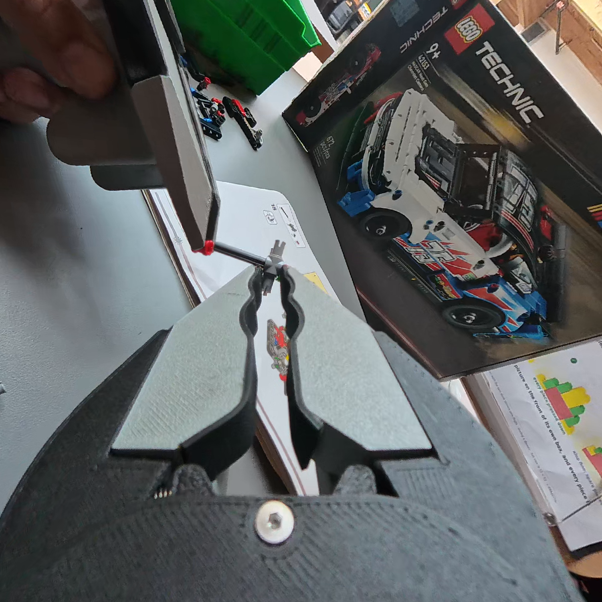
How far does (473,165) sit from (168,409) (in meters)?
0.406

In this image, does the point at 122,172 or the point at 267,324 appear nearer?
the point at 122,172

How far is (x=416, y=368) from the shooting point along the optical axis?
0.285 ft

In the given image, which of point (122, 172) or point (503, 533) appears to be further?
point (122, 172)

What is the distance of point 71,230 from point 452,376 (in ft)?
1.173

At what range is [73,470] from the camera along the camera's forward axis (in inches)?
2.22

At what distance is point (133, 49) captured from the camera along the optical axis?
110mm

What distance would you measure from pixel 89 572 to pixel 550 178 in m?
0.414

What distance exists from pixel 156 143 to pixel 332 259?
311 mm

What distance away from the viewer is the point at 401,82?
0.430m

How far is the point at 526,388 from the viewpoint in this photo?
16.34 inches

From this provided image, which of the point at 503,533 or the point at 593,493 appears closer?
the point at 503,533

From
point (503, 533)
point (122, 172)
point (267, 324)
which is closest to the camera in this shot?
point (503, 533)

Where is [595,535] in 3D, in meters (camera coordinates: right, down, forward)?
(0.315, 0.254, 0.384)

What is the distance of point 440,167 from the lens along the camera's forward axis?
1.283 feet

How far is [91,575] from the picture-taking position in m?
0.042

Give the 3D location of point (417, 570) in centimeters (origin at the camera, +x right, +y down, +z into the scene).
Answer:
(1.6, 3.7, 4.7)

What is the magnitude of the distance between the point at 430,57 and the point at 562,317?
1.101 ft

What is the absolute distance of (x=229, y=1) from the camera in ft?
1.095

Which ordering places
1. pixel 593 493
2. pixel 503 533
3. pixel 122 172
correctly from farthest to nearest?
pixel 593 493 → pixel 122 172 → pixel 503 533

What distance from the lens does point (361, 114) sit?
46.3 cm

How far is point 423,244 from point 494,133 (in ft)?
0.428

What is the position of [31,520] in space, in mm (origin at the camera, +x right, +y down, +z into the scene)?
(-45, 36, 49)
